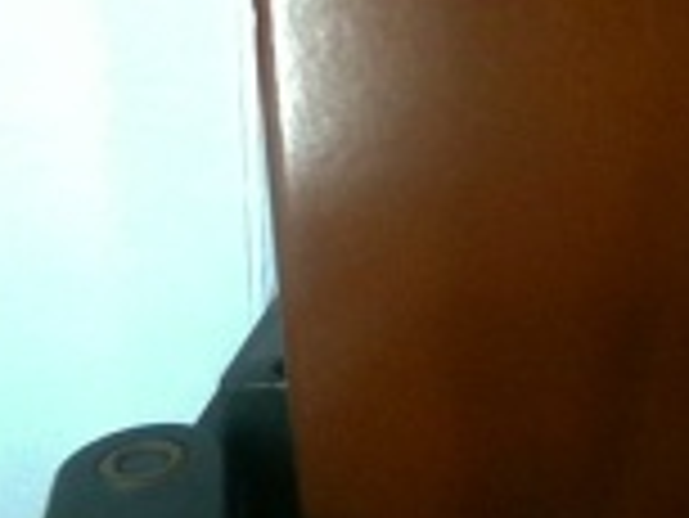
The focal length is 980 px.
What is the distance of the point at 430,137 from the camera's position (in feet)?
0.21

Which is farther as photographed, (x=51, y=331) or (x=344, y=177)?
(x=51, y=331)

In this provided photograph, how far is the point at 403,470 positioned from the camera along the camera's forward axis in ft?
0.24

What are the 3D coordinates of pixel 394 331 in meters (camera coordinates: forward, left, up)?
(0.068, -0.004, -0.005)

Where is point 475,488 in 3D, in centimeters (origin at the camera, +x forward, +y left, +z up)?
(7.1, -1.0, -1.7)

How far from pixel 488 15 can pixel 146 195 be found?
0.552 feet

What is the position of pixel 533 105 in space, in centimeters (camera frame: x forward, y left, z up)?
(6.0, -1.2, 1.0)

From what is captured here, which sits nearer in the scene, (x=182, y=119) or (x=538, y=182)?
(x=538, y=182)

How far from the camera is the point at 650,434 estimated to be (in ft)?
0.22

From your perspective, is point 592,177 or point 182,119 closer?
point 592,177

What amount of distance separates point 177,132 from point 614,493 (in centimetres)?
16.2

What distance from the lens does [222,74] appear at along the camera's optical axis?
21.0 centimetres

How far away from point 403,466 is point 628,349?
0.061ft

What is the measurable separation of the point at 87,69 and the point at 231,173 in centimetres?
3.5

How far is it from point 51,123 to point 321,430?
16.3cm

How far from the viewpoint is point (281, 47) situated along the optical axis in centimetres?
6.3

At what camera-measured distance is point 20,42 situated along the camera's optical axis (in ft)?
0.71

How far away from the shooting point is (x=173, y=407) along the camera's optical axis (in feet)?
0.76

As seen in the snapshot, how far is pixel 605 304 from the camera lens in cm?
6.4

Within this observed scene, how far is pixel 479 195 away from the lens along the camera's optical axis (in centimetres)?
6.3
